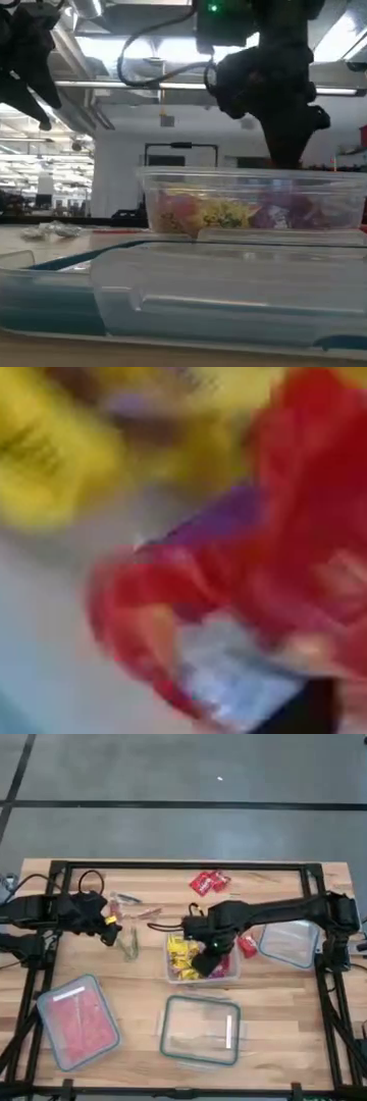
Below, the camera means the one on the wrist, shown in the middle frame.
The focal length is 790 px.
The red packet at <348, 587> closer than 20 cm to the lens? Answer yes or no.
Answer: yes
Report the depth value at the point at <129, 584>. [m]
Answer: 0.138
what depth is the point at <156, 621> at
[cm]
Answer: 13.6
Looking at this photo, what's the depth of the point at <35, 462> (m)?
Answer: 0.151
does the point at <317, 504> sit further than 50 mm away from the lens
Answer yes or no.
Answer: yes
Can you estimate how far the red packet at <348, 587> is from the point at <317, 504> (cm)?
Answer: 1.4
